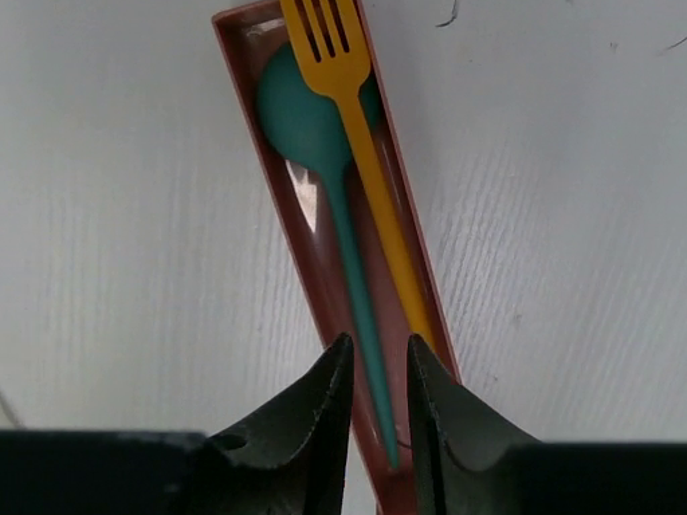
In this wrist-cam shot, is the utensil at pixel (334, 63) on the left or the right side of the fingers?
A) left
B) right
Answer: A
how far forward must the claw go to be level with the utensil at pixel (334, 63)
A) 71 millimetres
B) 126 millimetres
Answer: A
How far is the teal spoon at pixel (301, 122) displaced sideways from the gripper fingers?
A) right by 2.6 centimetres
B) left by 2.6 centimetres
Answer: B
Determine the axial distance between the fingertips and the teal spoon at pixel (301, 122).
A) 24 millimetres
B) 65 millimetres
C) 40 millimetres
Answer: B
